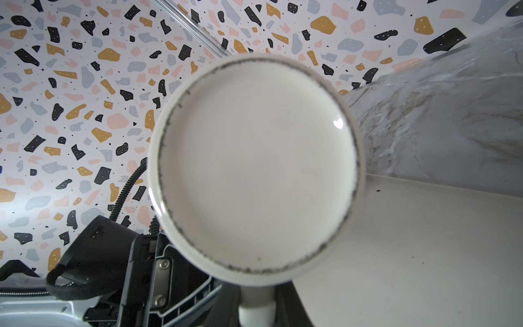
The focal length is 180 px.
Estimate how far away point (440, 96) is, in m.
0.308
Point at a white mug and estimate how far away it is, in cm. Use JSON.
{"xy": [249, 118], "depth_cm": 6.2}
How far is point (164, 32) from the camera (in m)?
0.669
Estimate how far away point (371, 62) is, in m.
0.462
